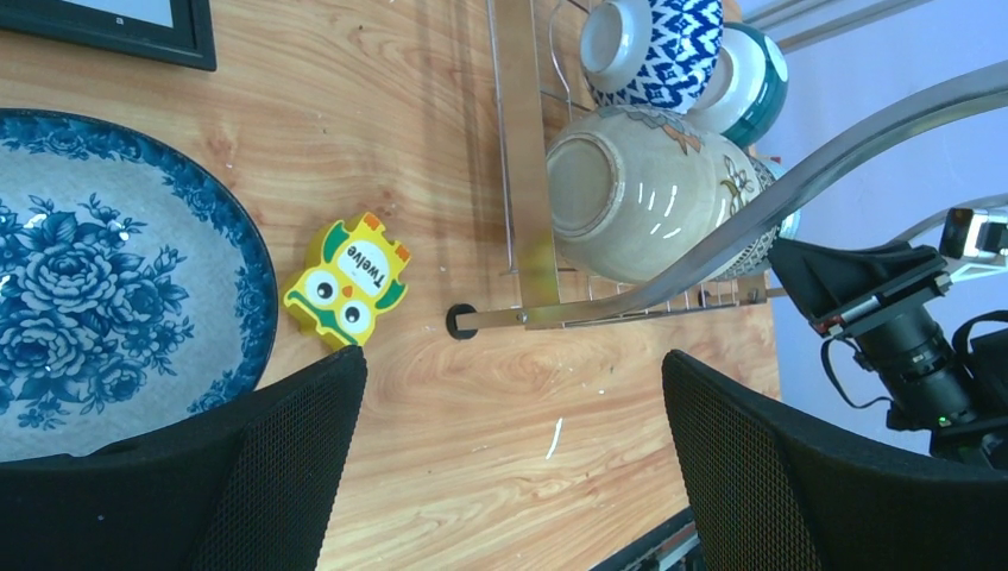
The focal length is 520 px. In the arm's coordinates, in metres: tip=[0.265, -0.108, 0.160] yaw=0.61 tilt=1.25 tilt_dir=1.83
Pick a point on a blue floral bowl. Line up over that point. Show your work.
Blue floral bowl: pixel (138, 280)
Spot straight below the gripper: (292, 371)
Error right in the picture ≈ -0.073 m
Error up in the picture ≈ 0.030 m
Picture right, in the arm's axes = (cos(yaw), sin(yaw)) = (cos(0.61), sin(0.61)) = (0.820, 0.573)
Picture up, in the arm's axes = (-sin(yaw), cos(yaw)) = (-0.573, 0.820)
Move = error right × picture right + error up × picture up = -0.073 × (0.820, 0.573) + 0.030 × (-0.573, 0.820) = (-0.077, -0.017) m
New position = tip + move = (0.265, -0.108) + (-0.077, -0.017) = (0.188, -0.125) m
Distance to move = √((-0.077)² + (-0.017)²) = 0.079 m
Lined up already (within 0.02 m)? 0.079 ≥ 0.02, so no
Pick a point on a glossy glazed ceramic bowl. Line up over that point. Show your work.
Glossy glazed ceramic bowl: pixel (736, 110)
Spot straight below the gripper: (292, 371)
Error right in the picture ≈ 0.290 m
Error up in the picture ≈ 0.229 m
Picture right, in the arm's axes = (cos(yaw), sin(yaw)) = (cos(0.61), sin(0.61)) = (0.820, 0.573)
Picture up, in the arm's axes = (-sin(yaw), cos(yaw)) = (-0.573, 0.820)
Move = error right × picture right + error up × picture up = 0.290 × (0.820, 0.573) + 0.229 × (-0.573, 0.820) = (0.107, 0.354) m
New position = tip + move = (0.265, -0.108) + (0.107, 0.354) = (0.372, 0.246) m
Distance to move = √(0.107² + 0.354²) = 0.370 m
Lined up already (within 0.02 m)? 0.370 ≥ 0.02, so no
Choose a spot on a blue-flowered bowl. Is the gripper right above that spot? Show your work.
Blue-flowered bowl: pixel (649, 38)
Spot straight below the gripper: (292, 371)
Error right in the picture ≈ 0.161 m
Error up in the picture ≈ 0.223 m
Picture right, in the arm's axes = (cos(yaw), sin(yaw)) = (cos(0.61), sin(0.61)) = (0.820, 0.573)
Picture up, in the arm's axes = (-sin(yaw), cos(yaw)) = (-0.573, 0.820)
Move = error right × picture right + error up × picture up = 0.161 × (0.820, 0.573) + 0.223 × (-0.573, 0.820) = (0.004, 0.275) m
New position = tip + move = (0.265, -0.108) + (0.004, 0.275) = (0.269, 0.167) m
Distance to move = √(0.004² + 0.275²) = 0.275 m
Lined up (within 0.02 m)? 0.275 ≥ 0.02, so no
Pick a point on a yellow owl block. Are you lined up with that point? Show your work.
Yellow owl block: pixel (347, 288)
Spot straight below the gripper: (292, 371)
Error right in the picture ≈ 0.015 m
Error up in the picture ≈ 0.042 m
Picture right, in the arm's axes = (cos(yaw), sin(yaw)) = (cos(0.61), sin(0.61)) = (0.820, 0.573)
Picture up, in the arm's axes = (-sin(yaw), cos(yaw)) = (-0.573, 0.820)
Move = error right × picture right + error up × picture up = 0.015 × (0.820, 0.573) + 0.042 × (-0.573, 0.820) = (-0.012, 0.043) m
New position = tip + move = (0.265, -0.108) + (-0.012, 0.043) = (0.253, -0.065) m
Distance to move = √((-0.012)² + 0.043²) = 0.045 m
Lined up (within 0.02 m)? 0.045 ≥ 0.02, so no
